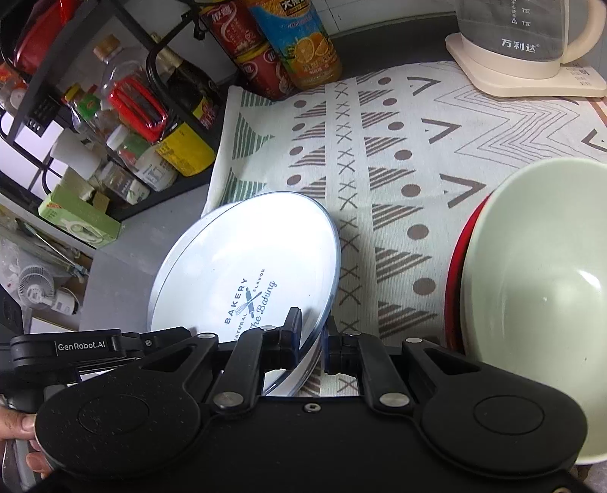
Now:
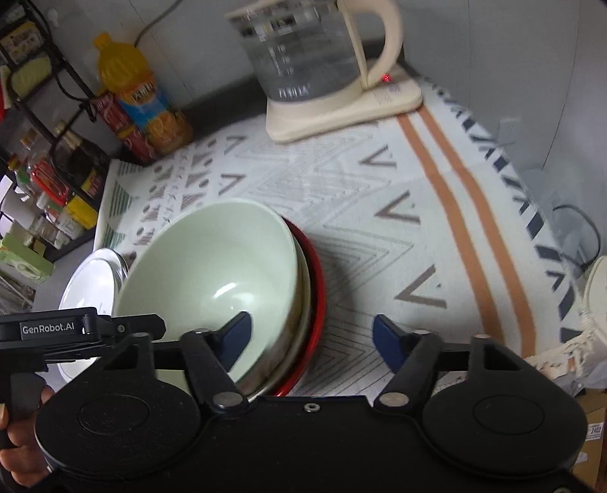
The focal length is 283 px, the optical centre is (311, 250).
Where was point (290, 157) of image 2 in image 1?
[509, 115]
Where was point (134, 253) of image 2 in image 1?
hidden
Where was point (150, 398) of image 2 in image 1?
on the gripper
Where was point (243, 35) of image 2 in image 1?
out of view
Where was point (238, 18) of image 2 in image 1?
out of view
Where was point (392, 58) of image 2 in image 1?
[591, 45]
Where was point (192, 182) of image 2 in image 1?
[373, 123]
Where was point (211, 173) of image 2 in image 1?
[404, 116]
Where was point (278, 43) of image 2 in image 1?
out of view
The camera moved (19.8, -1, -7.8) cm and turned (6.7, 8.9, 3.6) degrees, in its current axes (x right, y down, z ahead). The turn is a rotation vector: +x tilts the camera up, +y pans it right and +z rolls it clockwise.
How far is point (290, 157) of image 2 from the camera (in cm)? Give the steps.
Same point in image 1: (509, 115)
Lens distortion: too large to triangulate
Estimated depth ~ 35.3 cm
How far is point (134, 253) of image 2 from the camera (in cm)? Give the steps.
Same point in image 1: hidden, so can't triangulate
Estimated depth ~ 36.2 cm
